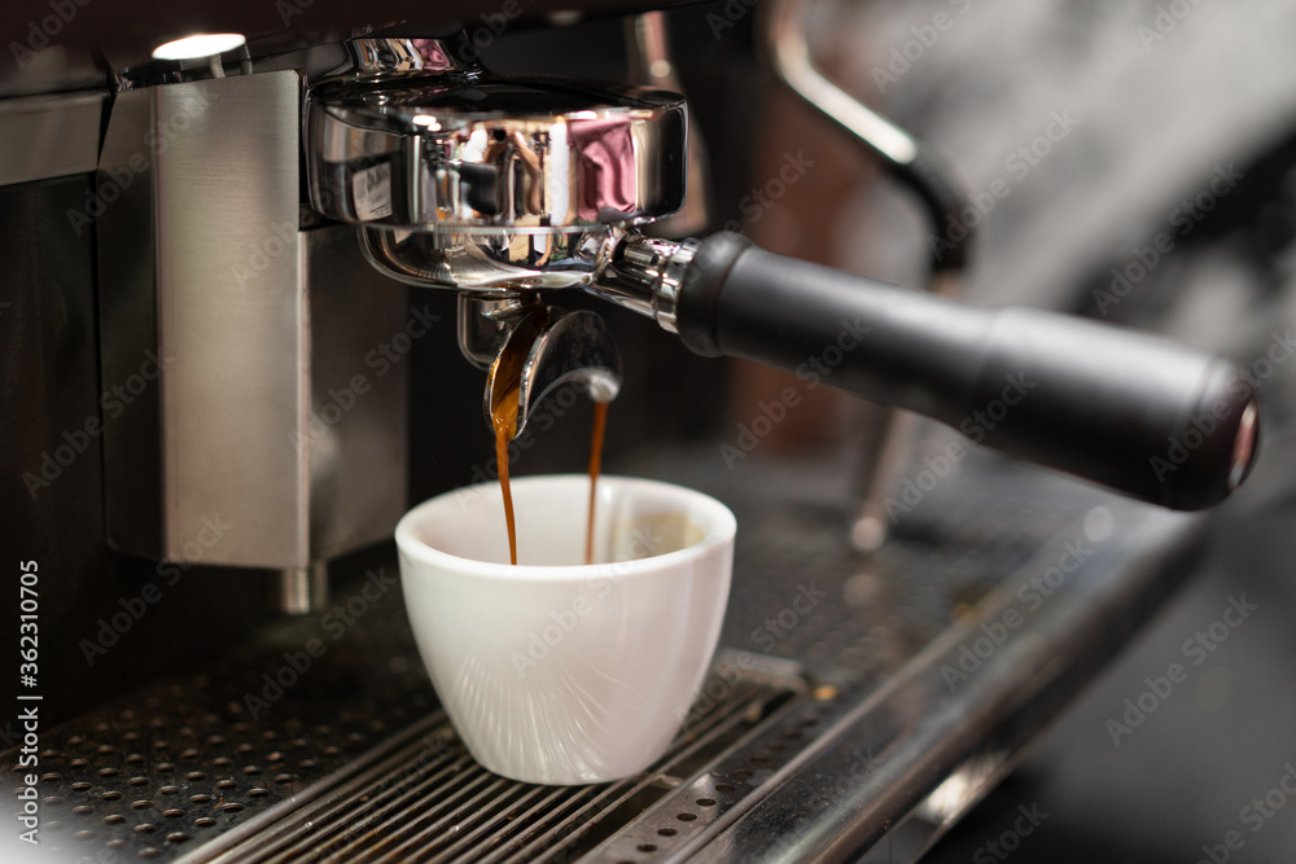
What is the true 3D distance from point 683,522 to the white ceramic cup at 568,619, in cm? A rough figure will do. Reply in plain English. The Euclidean distance from point 683,522 to the white ceramic cup at 568,619 measures 6 centimetres.
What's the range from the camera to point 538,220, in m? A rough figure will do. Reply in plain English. From where the picture was taken, point 538,220 is about 0.37 metres away.
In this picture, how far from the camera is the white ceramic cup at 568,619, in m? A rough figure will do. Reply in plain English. From the lens, the white ceramic cup at 568,619 is about 0.39 metres away.
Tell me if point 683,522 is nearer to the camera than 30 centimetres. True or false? False.
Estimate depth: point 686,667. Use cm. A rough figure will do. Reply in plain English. From the lens, point 686,667 is about 41 centimetres away.
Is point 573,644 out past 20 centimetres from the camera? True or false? True.
